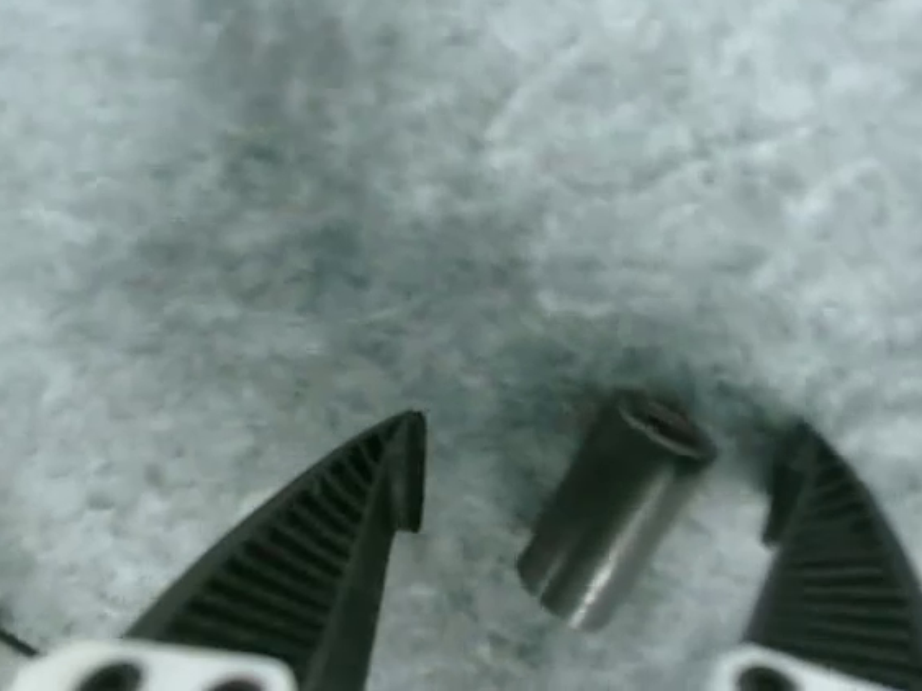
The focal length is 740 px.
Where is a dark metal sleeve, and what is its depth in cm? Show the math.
Location: (608, 513)
Opposite edges: (545, 607), (675, 404)
Apparent size = √((675 - 545)² + (607 - 404)²) = 241 px
Actual size ≈ 3.8 cm
Distance = focal length × actual size / apparent size = 740 × 3.8 / 241 = 11.7 cm
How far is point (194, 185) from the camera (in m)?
0.14
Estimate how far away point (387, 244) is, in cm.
13.0
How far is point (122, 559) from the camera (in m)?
0.16
